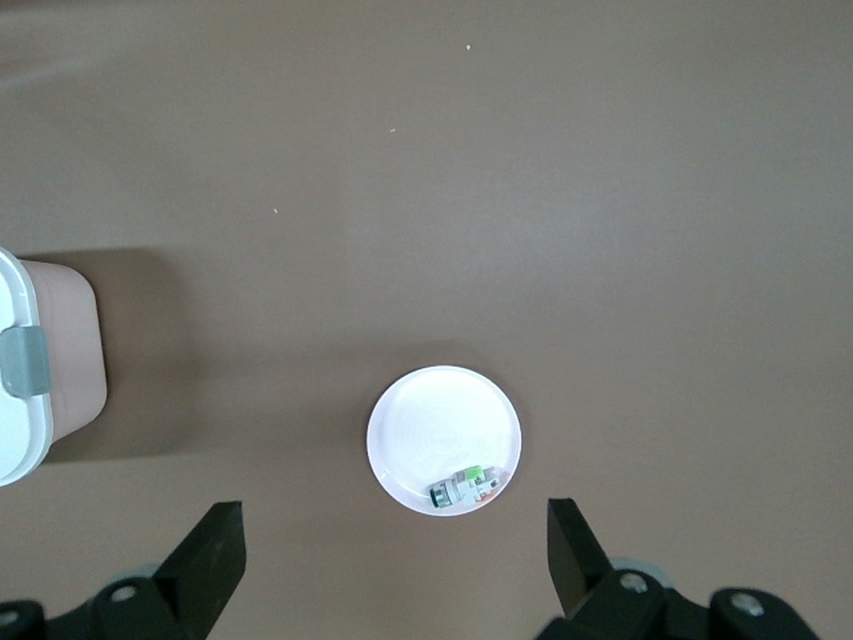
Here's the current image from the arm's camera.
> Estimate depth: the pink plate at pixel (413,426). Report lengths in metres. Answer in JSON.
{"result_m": 0.625}
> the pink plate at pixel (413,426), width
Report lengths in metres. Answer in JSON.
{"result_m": 0.186}
